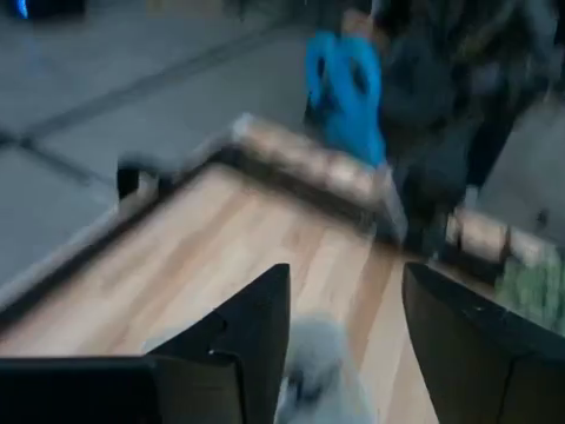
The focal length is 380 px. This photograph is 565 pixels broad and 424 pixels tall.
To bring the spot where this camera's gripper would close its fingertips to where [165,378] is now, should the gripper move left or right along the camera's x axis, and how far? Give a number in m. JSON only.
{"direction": "left", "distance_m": 0.031}

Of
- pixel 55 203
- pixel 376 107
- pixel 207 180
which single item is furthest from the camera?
pixel 55 203

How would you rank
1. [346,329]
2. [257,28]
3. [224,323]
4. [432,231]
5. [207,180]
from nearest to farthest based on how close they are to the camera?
[224,323] < [346,329] < [432,231] < [207,180] < [257,28]

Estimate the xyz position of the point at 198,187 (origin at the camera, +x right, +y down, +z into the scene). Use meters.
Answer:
(-0.139, -0.040, 0.654)

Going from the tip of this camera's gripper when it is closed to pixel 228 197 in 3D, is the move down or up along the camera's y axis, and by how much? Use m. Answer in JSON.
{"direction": "up", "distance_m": 0.045}

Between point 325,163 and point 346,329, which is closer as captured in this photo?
point 346,329

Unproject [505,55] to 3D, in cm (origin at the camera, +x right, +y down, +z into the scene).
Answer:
(13.4, -9.4, 21.8)

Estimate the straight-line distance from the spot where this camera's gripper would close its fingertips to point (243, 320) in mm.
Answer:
46

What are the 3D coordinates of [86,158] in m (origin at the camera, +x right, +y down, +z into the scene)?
(-0.988, -0.271, 2.025)

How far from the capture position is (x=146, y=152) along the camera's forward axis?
2.15 meters

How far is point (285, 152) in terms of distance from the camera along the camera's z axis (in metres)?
0.78

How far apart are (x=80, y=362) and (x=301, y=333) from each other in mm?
403

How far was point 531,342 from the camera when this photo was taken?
5.9cm

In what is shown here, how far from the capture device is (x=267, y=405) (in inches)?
3.06

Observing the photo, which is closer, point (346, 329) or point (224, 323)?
point (224, 323)

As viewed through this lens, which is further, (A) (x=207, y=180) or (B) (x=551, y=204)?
(B) (x=551, y=204)

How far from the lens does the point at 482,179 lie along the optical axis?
238.5cm

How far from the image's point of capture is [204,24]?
3961 mm

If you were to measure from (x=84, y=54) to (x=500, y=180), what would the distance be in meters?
3.16

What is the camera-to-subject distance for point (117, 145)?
2150mm

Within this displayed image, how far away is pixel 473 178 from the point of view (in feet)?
7.87

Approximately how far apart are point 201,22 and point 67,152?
2.54 meters

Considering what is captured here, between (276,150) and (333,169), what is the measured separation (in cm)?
12.3

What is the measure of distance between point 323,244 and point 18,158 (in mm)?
1897

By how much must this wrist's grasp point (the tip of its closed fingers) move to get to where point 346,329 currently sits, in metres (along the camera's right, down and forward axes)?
(0.064, 0.134, 0.385)

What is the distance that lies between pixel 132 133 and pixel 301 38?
2.59 metres

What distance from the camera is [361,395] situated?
1.146 feet
